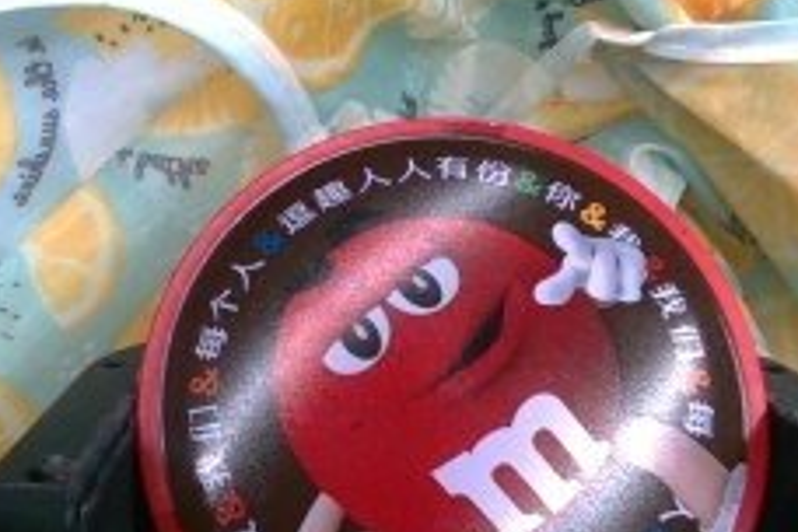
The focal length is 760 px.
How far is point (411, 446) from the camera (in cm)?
7.5
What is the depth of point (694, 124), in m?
0.16
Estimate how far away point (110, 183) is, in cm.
13.8
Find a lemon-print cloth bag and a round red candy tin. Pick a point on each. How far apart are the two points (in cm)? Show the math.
Lemon-print cloth bag: at (57, 124), depth ≈ 15.0 cm
Round red candy tin: at (453, 404), depth ≈ 7.6 cm
Difference in the image plane ≈ 8.6 cm
Depth difference = 15.0 - 7.6 = 7.4 cm
Straight-line distance = √(difference in the image plane² + depth difference²) = √(8.6² + 7.4²) = 11.3 cm
